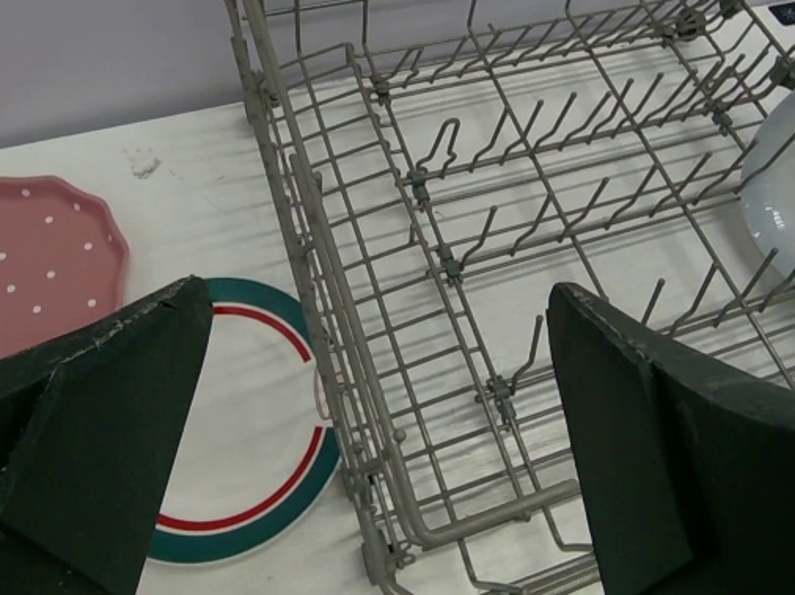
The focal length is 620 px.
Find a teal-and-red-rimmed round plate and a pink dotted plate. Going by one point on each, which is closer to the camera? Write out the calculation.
Teal-and-red-rimmed round plate: pixel (258, 457), depth ≈ 43.0 cm
Pink dotted plate: pixel (18, 261), depth ≈ 48.8 cm
Depths: 43.0 < 48.8
Closer to the camera: teal-and-red-rimmed round plate
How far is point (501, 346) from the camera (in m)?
0.484
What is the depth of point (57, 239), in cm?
49.9
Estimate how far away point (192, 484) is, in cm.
41.8
